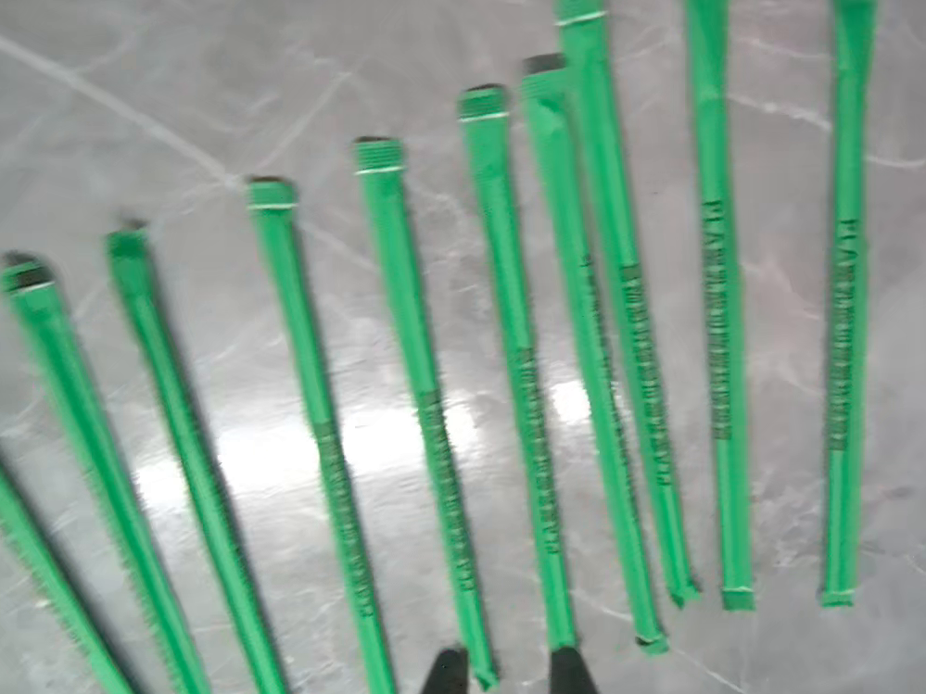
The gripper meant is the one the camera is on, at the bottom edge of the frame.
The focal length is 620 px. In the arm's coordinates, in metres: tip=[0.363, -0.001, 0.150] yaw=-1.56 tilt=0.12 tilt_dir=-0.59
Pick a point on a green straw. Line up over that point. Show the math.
Green straw: pixel (26, 280)
Spot straight below the gripper: (469, 335)
Offset right in the image ≈ -0.145 m
Offset up in the image ≈ 0.022 m
Image right, in the arm's axes = (cos(yaw), sin(yaw)) = (cos(-1.56), sin(-1.56)) = (0.011, -1.000)
Image up, in the arm's axes = (-sin(yaw), cos(yaw)) = (1.000, 0.011)
Move = offset right × image right + offset up × image up = -0.145 × (0.011, -1.000) + 0.022 × (1.000, 0.011) = (0.020, 0.145) m
New position = tip + move = (0.363, -0.001) + (0.020, 0.145) = (0.383, 0.144) m
Length of the move = √(0.020² + 0.145²) = 0.146 m
Lined up already (within 0.02 m)? 0.146 ≥ 0.02, so no
